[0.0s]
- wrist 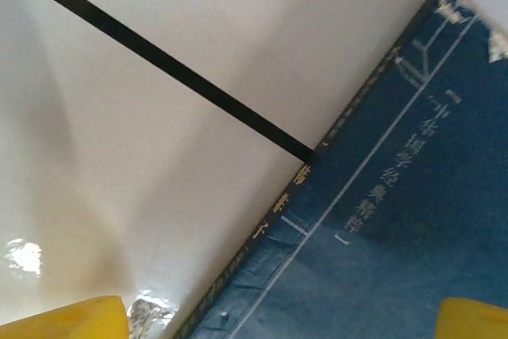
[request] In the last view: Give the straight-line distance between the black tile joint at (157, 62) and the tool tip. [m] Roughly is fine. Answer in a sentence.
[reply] I'd put it at 0.07 meters.
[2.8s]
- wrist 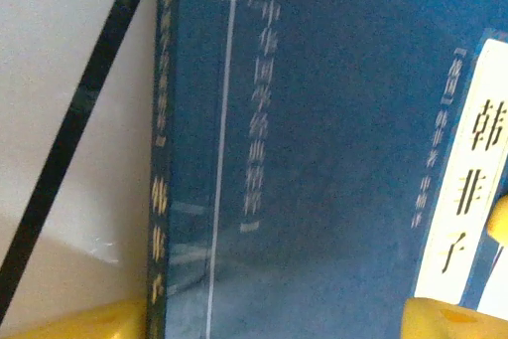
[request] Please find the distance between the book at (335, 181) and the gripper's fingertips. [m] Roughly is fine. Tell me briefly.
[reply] About 0.03 meters from the book at (335, 181).
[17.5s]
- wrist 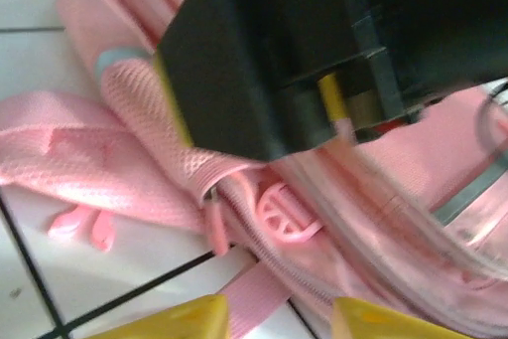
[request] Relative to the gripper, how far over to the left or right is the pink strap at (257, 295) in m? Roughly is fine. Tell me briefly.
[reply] Looks like 0.01 meters to the left.
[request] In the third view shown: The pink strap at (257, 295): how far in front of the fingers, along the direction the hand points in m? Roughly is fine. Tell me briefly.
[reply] Around 0.09 meters forward.
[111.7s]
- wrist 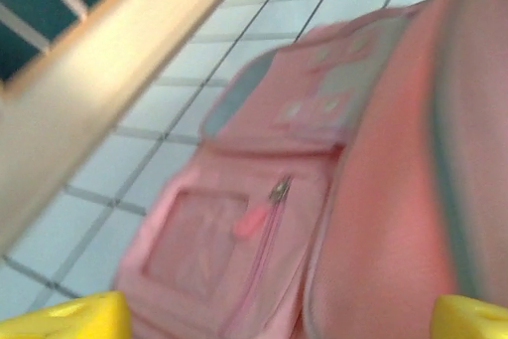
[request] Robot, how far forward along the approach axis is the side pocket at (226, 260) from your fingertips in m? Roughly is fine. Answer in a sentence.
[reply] That'd be 0.12 meters.
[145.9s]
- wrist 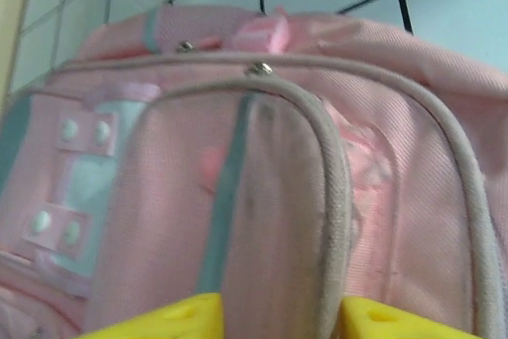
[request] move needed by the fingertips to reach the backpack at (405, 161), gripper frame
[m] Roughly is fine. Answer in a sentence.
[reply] Head 0.05 meters to the right, 0.00 meters up and 0.08 meters forward.
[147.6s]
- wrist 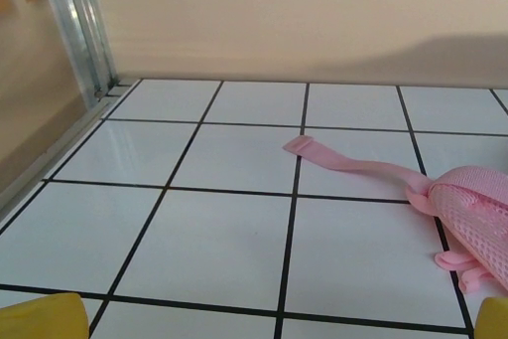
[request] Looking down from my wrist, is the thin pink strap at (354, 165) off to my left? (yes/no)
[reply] No
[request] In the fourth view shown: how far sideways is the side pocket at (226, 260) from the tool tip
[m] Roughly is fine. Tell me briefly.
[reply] Best guess: 0.03 meters to the left.
